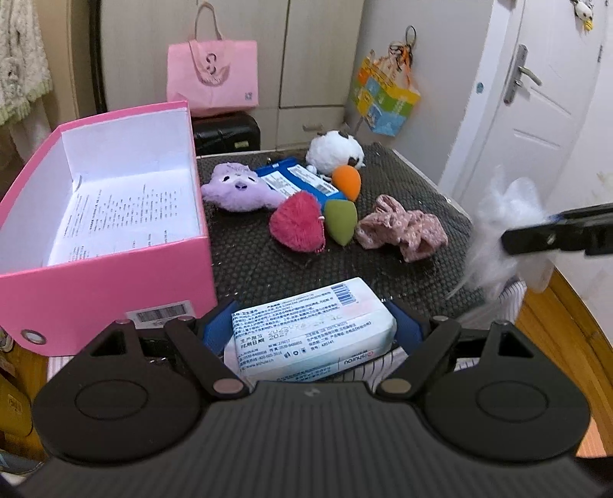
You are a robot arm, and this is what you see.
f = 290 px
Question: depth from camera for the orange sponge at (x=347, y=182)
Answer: 0.385 meters

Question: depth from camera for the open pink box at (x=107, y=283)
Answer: 0.141 meters

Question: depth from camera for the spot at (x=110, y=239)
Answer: 0.277 meters

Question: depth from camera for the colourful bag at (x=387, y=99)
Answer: 0.867 meters

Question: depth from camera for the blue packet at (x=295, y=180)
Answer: 0.395 meters

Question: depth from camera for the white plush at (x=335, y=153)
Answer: 0.405 meters

